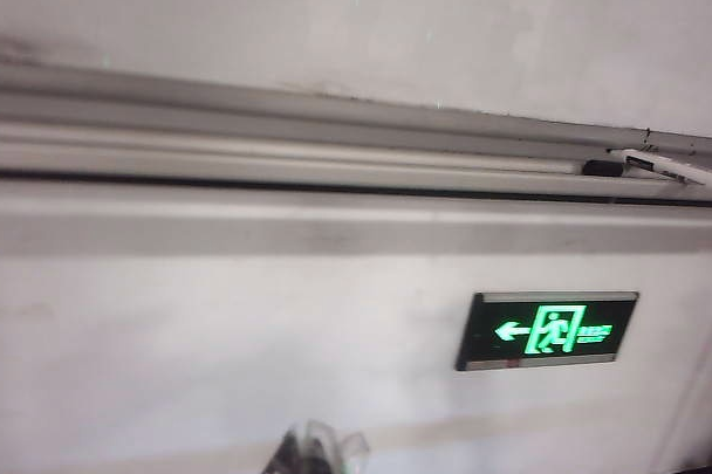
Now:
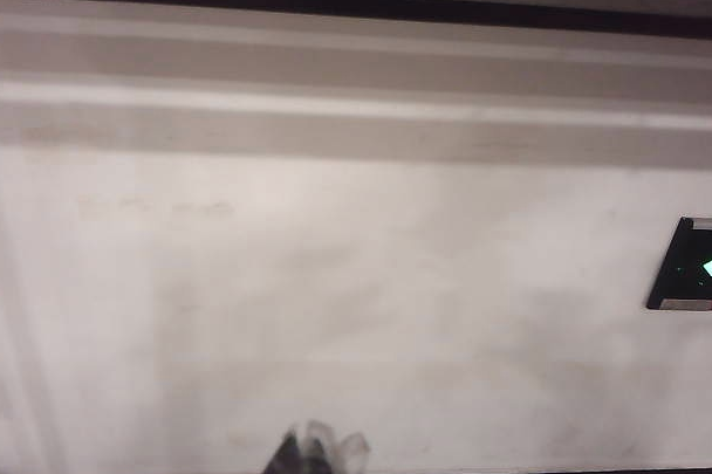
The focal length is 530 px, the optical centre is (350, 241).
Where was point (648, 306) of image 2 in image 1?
[457, 368]
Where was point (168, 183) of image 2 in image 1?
out of view
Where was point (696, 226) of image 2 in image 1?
[486, 299]
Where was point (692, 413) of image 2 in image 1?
[504, 456]
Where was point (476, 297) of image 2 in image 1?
[308, 374]
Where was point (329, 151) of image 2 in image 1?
[157, 249]
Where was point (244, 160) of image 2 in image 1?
[66, 261]
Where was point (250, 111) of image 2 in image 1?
[71, 215]
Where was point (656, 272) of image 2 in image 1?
[460, 338]
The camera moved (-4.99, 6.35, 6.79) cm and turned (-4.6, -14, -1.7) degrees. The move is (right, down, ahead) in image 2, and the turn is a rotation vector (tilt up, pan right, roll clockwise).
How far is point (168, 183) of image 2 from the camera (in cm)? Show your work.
Match in image 1: out of view, so can't triangulate
Estimated depth ~ 68.4 cm
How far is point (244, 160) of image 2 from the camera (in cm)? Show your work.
Match in image 1: (66, 261)
Lens distortion: small
Without the rotation = (66, 261) rotated by (4.6, 14, 1.7) degrees = (216, 212)
Parallax in y = 212 - 160 = 52 px
Pixels from centre = 212 - 241 = -29 px
Depth = (focal length * move down - pixels from centre * move ahead) / parallax = (530 * 6.35 - (-29) * 6.79) / 52 = (3365.5 - (-196.91)) / 52 = 3562.41 / 52 = 68.5 cm
